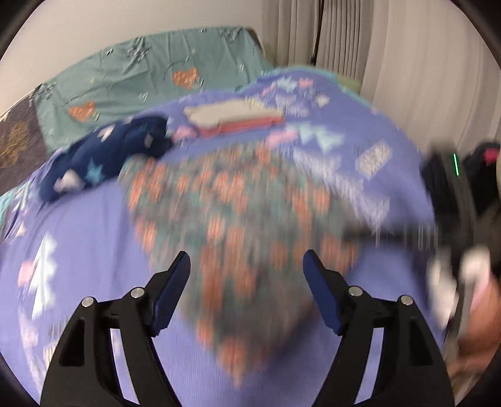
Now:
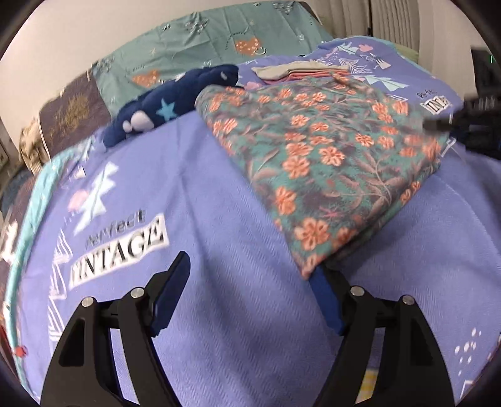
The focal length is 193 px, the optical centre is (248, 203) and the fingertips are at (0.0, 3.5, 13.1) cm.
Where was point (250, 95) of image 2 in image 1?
[170, 176]
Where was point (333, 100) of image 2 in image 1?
[252, 191]
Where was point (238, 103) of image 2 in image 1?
[157, 194]
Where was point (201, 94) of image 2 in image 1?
[122, 172]
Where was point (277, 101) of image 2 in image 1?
[195, 191]
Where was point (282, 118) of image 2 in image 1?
[200, 223]
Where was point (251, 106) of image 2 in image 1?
[170, 199]
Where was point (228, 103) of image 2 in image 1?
[148, 191]
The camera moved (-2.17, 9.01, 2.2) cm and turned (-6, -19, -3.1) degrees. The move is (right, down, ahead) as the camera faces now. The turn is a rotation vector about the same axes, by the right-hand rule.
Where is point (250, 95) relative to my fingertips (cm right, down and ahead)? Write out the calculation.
Match in image 1: (170, 176)
Lens distortion: too large to triangulate
Depth by eye ~ 25.7 cm
Right of the camera ~ 0.3 cm
Down from the camera ~ -16.3 cm
From the fingertips = (right, down, depth) - fingertips = (0.3, -16.3, 25.7) - (0.0, 3.5, 13.1) = (0.3, -19.8, 12.6) cm
Between the fingers? no
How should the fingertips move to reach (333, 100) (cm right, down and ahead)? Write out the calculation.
Match in image 1: (252, 191)
Lens distortion: too large to triangulate
Depth by eye ~ 20.2 cm
Right of the camera ~ 10.8 cm
Down from the camera ~ -13.2 cm
From the fingertips = (right, down, depth) - fingertips = (10.8, -13.2, 20.2) - (0.0, 3.5, 13.1) = (10.8, -16.7, 7.1) cm
Between the fingers? no
